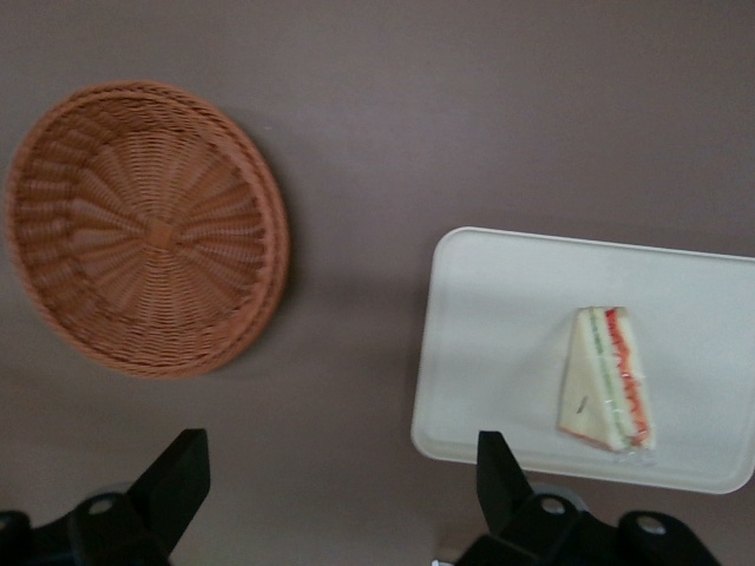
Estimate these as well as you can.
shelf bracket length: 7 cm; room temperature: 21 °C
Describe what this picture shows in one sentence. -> A round brown wicker basket and a white tray holding a wrapped sandwich wedge sit on a grey-brown surface, with black gripper parts at the bottom edge.
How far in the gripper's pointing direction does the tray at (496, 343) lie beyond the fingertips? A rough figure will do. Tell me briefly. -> About 0.33 metres.
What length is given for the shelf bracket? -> The shelf bracket's length is given as 7 cm.
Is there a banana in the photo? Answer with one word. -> No
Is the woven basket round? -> Yes, it is round.
